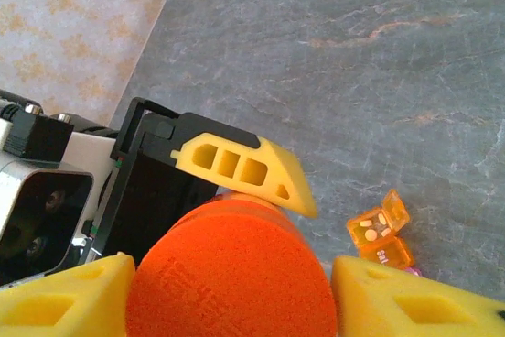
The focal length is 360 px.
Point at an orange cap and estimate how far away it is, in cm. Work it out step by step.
Location: (232, 287)
Opposite edges: (134, 279), (327, 279)
Size in pixels = 327 - 134 = 193 px
Actual size ≈ 4.5 cm
Distance = focal length · actual size / size in pixels = 360 · 4.5 / 193 = 8.4 cm
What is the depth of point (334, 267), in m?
0.097
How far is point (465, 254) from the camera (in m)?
0.297
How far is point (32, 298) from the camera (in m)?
0.070
